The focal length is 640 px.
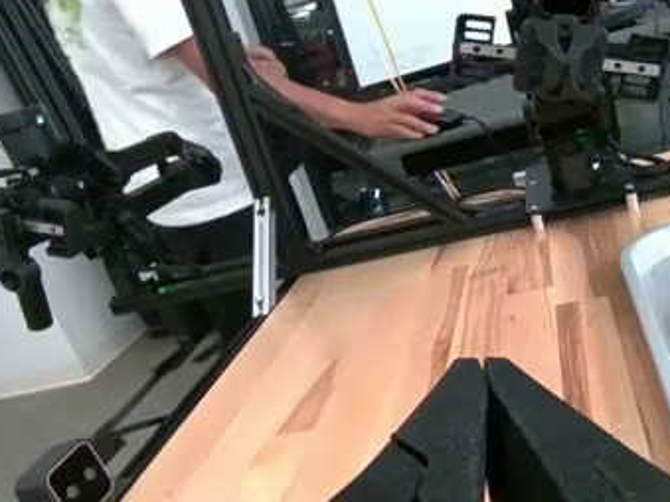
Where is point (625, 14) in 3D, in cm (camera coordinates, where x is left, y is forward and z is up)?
(-49.3, 103.9, 40.2)

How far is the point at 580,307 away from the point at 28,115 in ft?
2.175

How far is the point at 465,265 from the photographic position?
2.235 feet

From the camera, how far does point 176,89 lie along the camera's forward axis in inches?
48.62

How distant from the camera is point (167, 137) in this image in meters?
0.973

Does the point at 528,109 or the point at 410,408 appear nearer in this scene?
the point at 410,408

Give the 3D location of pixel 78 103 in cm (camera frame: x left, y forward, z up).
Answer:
(103.6, 280.8, 60.0)

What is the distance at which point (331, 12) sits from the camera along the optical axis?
123.62 inches

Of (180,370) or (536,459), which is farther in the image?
(180,370)

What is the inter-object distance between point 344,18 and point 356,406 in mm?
2815

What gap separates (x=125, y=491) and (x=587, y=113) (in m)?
0.575

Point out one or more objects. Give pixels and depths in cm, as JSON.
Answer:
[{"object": "person", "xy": [159, 36], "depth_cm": 114.9}]

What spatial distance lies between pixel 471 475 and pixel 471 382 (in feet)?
0.091

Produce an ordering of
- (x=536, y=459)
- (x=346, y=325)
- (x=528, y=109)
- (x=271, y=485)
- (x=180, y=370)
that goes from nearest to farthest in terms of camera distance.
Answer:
1. (x=536, y=459)
2. (x=271, y=485)
3. (x=346, y=325)
4. (x=528, y=109)
5. (x=180, y=370)

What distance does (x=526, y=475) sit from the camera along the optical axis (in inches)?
2.85

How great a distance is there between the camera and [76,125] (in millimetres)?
2828

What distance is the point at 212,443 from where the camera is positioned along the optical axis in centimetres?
50.4

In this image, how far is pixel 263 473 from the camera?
0.442 m
